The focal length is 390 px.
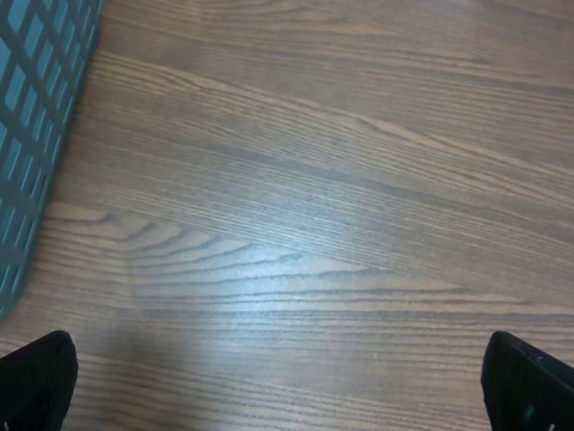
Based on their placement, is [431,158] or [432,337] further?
[431,158]

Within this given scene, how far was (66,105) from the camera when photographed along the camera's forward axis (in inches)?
12.62

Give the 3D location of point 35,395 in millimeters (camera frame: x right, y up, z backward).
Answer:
(-53, -38, -79)

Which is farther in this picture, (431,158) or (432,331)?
(431,158)

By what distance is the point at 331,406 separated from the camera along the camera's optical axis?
34.9cm

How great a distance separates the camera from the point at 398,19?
1.540 ft

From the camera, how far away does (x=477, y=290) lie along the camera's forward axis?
0.405 metres

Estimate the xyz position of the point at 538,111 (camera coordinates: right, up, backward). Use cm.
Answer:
(30.6, 12.6, -48.0)

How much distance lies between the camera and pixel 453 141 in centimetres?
44.3

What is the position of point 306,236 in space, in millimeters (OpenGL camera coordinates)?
(19, -20, -381)

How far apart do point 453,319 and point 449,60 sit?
11.85 inches

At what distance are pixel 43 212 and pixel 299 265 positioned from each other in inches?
9.10

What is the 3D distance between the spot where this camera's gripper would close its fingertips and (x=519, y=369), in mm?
53

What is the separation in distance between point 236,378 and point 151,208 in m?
0.171

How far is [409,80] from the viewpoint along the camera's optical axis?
1.480 ft

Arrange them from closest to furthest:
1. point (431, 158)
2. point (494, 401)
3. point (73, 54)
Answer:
1. point (494, 401)
2. point (73, 54)
3. point (431, 158)

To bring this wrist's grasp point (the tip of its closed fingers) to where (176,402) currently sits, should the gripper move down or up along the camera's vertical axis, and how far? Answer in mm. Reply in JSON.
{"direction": "down", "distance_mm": 124}

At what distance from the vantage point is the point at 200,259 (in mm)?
355

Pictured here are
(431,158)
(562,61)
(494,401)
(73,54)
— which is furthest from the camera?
(562,61)

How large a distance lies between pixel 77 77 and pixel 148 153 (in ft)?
0.290

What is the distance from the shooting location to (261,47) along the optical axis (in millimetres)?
421

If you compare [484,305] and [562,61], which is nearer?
[484,305]

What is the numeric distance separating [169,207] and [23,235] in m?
0.119

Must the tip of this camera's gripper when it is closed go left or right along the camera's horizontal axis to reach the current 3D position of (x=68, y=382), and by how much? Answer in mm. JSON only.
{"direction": "left", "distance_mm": 49}

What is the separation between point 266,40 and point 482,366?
411 mm

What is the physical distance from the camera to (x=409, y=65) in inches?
17.97

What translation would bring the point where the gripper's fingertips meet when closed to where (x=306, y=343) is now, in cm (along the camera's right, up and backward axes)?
(2.2, -8.3, -26.2)
